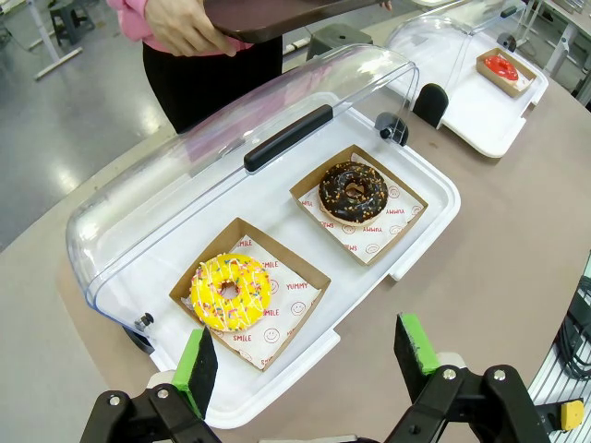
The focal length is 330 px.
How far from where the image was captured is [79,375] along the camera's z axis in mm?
1104

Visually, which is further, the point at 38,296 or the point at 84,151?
the point at 84,151

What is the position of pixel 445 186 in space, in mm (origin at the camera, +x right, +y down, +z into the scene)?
(219, -58, 452)

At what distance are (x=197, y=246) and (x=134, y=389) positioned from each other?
203 millimetres

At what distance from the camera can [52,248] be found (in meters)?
1.369

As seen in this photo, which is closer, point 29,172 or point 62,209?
point 62,209

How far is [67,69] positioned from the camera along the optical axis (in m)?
2.123

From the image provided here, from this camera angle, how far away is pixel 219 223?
44.0 cm

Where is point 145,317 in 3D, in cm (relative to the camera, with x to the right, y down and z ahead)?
(-16.6, 10.0, 33.5)

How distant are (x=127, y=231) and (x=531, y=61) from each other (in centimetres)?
336.5

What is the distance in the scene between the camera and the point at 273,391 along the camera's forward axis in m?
0.325

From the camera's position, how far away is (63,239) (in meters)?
1.392

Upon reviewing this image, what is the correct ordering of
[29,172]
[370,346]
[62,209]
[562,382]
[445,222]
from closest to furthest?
1. [370,346]
2. [445,222]
3. [562,382]
4. [62,209]
5. [29,172]

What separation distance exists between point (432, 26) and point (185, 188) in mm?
445

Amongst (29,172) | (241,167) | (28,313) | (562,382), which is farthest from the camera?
(29,172)

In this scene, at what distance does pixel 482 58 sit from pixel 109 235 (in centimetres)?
80.4

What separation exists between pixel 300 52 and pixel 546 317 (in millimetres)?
2162

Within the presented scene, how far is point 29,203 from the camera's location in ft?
4.971

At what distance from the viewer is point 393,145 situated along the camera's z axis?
484 mm

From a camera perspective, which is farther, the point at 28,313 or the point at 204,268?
the point at 28,313

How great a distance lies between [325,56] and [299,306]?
0.968ft

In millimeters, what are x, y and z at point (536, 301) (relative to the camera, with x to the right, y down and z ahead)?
(361, 112, 398)

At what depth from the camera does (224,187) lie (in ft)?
0.845
